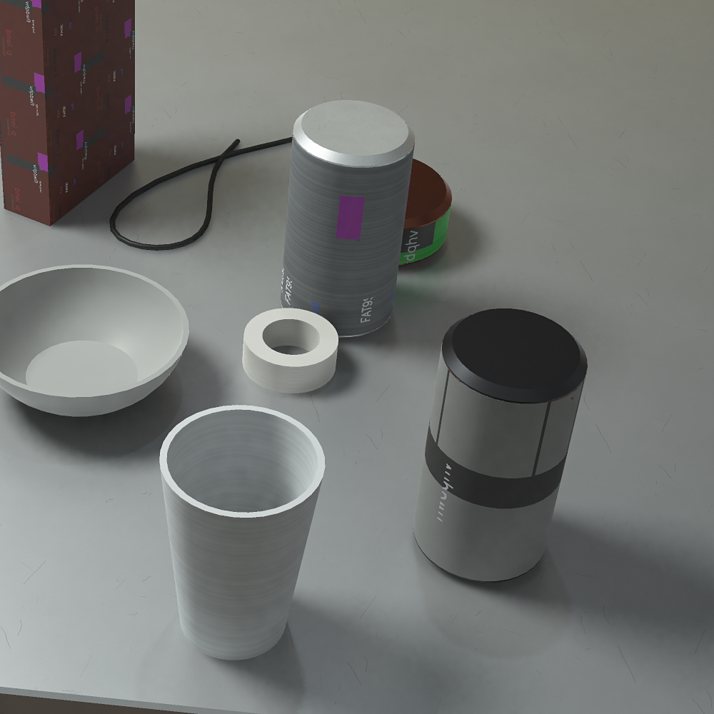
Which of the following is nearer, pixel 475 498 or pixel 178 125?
pixel 475 498

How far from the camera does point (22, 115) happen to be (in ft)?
2.958

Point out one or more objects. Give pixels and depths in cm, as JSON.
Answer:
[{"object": "cup", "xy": [238, 549], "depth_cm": 63.7}]

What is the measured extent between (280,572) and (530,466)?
124 mm

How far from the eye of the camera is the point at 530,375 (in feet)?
2.216

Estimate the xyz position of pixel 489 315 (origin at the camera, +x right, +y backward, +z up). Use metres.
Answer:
(0.061, -0.708, 0.019)

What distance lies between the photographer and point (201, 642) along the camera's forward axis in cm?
68.9

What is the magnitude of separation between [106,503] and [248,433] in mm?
118

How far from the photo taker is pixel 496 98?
111.9 cm

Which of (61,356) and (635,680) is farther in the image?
(61,356)

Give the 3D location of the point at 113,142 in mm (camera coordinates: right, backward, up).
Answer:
(-154, -976, 136)

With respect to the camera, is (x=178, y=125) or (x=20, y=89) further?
(x=178, y=125)

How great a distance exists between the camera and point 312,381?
84.0cm

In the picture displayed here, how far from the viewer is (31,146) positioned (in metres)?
0.912

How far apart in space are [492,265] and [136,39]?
35.7 cm

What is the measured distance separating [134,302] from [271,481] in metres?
0.202

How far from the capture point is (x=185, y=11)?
1.182 metres

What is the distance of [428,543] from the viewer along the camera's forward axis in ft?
2.436
